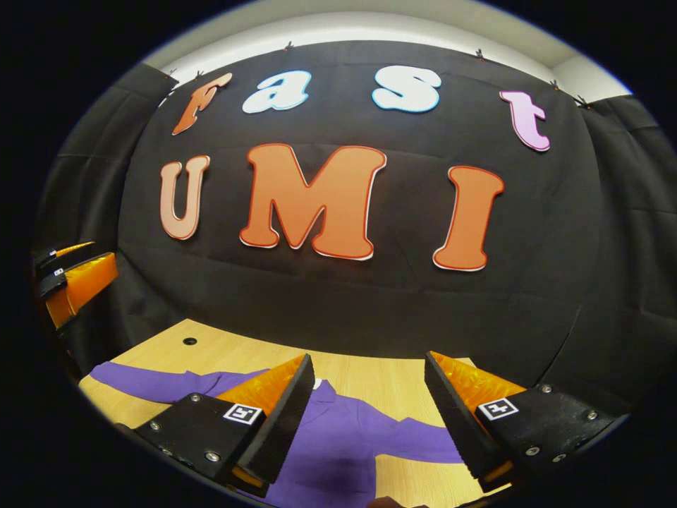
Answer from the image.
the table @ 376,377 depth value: 21.7 inches
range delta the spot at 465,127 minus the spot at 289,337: -10.3 inches
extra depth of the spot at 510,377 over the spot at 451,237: 3.2 inches
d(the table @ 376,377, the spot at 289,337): 12.2 inches
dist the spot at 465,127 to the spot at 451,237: 13.1 inches
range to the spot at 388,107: 17.4 inches
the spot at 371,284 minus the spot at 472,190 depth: 4.6 inches
